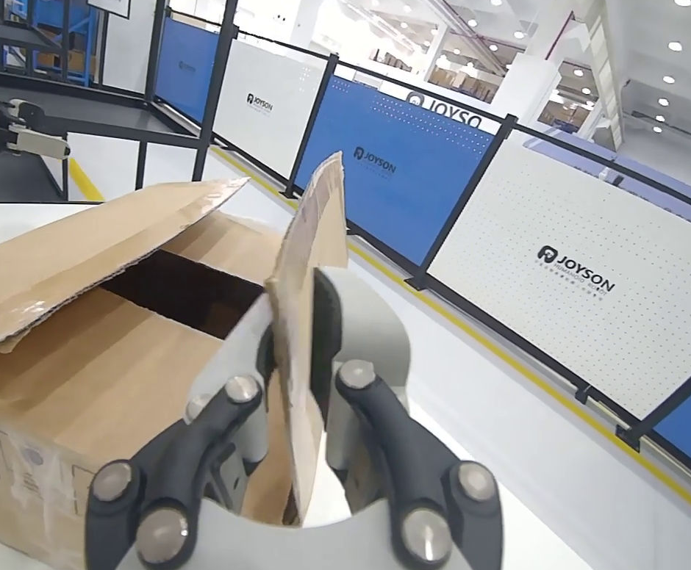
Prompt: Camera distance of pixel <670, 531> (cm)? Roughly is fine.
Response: 147 cm.

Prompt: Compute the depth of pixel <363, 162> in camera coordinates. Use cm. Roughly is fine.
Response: 280 cm.

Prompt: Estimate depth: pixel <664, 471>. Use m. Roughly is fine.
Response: 1.83 m.

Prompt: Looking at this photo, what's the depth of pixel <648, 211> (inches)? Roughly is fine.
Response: 72 in.

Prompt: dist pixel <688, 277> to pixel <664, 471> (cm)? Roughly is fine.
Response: 97 cm.

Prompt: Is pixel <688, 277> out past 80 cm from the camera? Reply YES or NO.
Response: YES.

